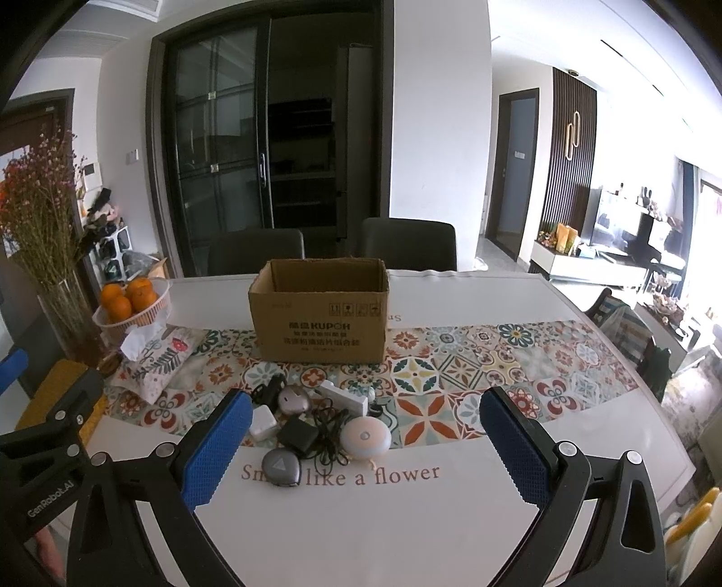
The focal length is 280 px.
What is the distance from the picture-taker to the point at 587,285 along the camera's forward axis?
2.388m

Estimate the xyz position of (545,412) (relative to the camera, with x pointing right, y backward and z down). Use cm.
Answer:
(32.6, -40.3, 18.3)

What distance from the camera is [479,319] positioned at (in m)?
0.651

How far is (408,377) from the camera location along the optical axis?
1.617ft

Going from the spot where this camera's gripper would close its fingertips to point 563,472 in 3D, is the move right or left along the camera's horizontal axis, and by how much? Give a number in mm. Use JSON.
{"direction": "right", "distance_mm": 55}

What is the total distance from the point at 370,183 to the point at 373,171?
0.286ft

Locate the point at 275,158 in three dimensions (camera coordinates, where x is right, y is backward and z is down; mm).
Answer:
(-591, -1567, -1002)

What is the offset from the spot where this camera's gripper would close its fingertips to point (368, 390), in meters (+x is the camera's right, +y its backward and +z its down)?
(0.004, -0.303, 0.091)

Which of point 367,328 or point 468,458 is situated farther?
point 367,328

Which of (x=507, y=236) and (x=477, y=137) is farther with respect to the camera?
(x=507, y=236)

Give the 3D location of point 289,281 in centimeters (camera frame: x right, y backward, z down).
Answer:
(-15.7, -56.0, -6.2)

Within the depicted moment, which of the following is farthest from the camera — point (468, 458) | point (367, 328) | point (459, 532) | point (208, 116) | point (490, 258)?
point (490, 258)

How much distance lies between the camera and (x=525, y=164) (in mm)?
2927

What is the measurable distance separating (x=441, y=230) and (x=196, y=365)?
91.2 cm

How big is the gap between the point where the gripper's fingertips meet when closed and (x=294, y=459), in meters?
0.269

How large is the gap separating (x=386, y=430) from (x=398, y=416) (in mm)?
55

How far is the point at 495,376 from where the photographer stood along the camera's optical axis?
489 mm

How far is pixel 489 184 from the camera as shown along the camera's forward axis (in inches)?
128.26

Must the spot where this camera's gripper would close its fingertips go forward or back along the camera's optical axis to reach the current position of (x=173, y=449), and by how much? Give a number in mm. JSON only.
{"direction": "back", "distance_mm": 67}

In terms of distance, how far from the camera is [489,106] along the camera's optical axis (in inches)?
47.86

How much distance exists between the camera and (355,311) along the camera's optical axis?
0.446 metres

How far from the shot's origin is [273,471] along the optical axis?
1.005ft

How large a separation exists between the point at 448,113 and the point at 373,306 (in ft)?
4.818

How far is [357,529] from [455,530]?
0.125 m

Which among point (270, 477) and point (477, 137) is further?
point (477, 137)

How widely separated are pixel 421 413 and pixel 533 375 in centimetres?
25.9

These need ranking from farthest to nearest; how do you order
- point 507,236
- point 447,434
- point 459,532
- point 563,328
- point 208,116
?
1. point 507,236
2. point 208,116
3. point 563,328
4. point 447,434
5. point 459,532
